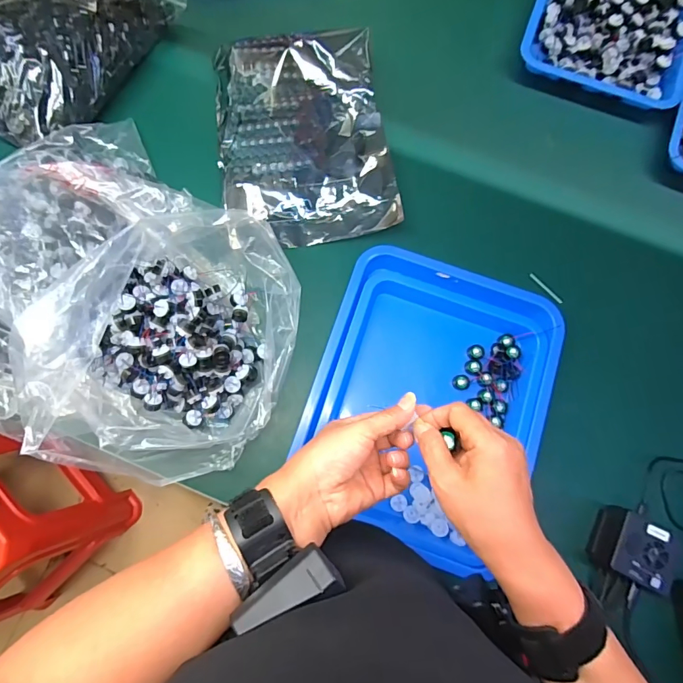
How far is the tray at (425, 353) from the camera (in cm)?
57.3
